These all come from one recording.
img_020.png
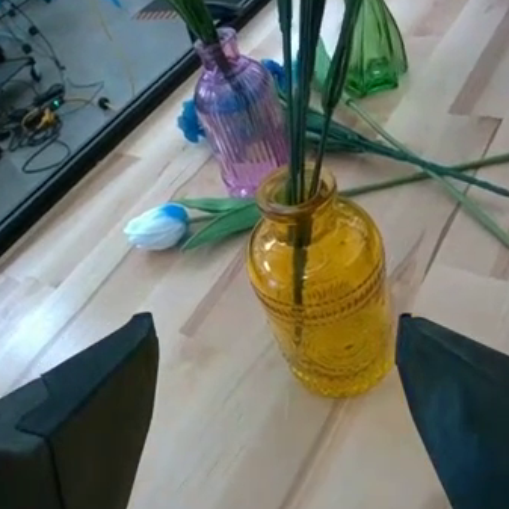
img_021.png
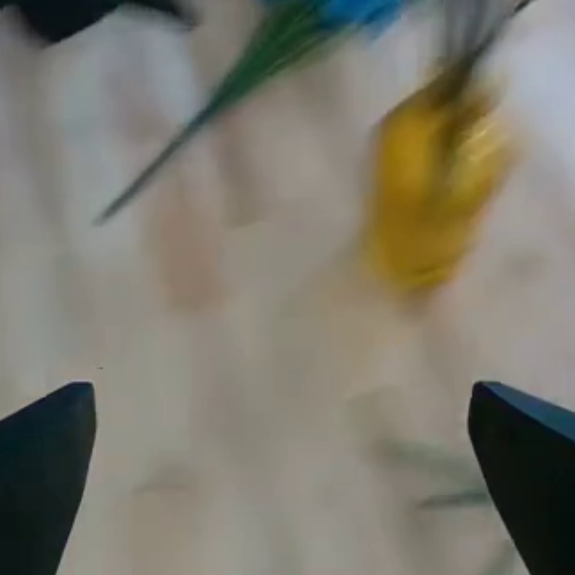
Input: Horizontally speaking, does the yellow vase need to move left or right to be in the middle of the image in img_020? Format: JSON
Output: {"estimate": "left"}
